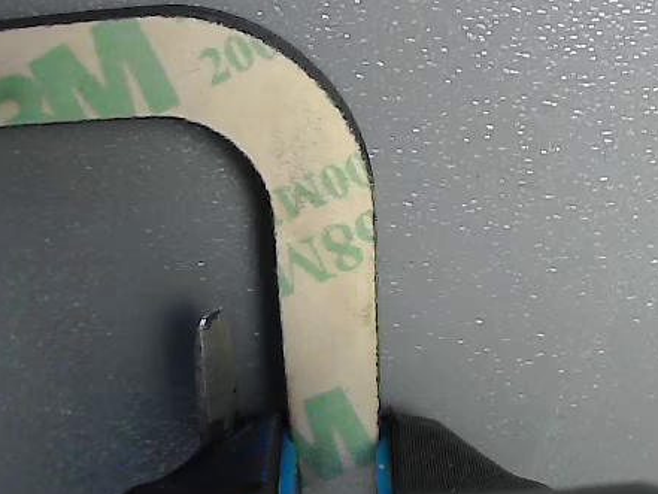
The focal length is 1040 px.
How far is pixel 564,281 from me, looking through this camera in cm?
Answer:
I'd estimate 11.4 centimetres.
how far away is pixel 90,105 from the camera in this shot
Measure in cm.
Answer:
The depth is 10.2 centimetres.
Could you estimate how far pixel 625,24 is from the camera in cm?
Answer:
It's 10.2 centimetres away.
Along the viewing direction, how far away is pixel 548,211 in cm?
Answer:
Pixel 548,211 sits about 11.1 centimetres away.
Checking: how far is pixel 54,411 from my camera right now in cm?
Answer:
Looks like 12.2 centimetres.
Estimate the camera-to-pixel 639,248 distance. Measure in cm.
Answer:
It's roughly 11.2 centimetres from the lens.
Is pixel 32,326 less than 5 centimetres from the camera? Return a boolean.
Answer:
false
